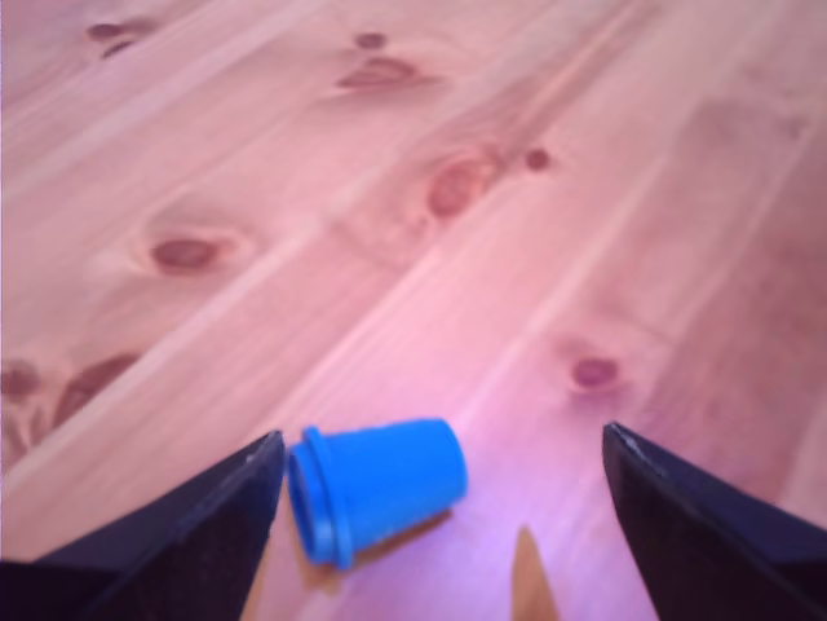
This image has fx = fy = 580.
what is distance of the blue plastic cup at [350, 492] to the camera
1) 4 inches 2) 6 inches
2
